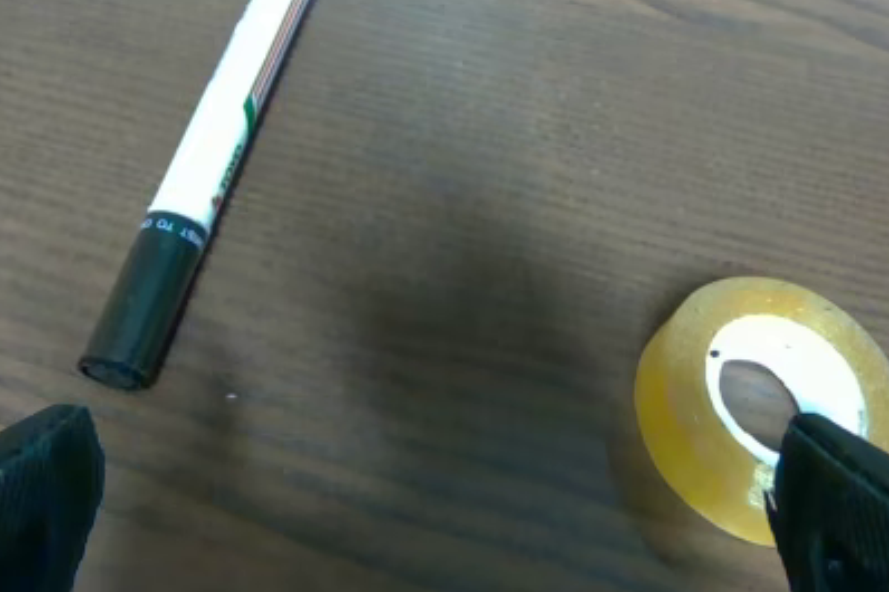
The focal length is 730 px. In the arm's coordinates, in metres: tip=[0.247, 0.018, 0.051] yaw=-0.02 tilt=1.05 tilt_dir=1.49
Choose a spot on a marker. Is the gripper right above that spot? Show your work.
Marker: at (121, 360)
Where the gripper would land: (392, 534)
Gap right in the image: about -0.060 m
Gap up in the image: about 0.032 m
Image right, in the arm's axes = (cos(yaw), sin(yaw)) = (cos(-0.02), sin(-0.02)) = (1.000, -0.020)
Image up, in the arm's axes = (-sin(yaw), cos(yaw)) = (0.020, 1.000)
Move = gap right * image right + gap up * image up = -0.060 * (1.000, -0.020) + 0.032 * (0.020, 1.000) = (-0.059, 0.033) m
Target = tip + move = (0.247, 0.018) + (-0.059, 0.033) = (0.188, 0.051) m
Distance to move = sqrt((-0.059)^2 + 0.033^2) = 0.068 m
Lined up (within 0.02 m)? 0.068 >= 0.02, so no
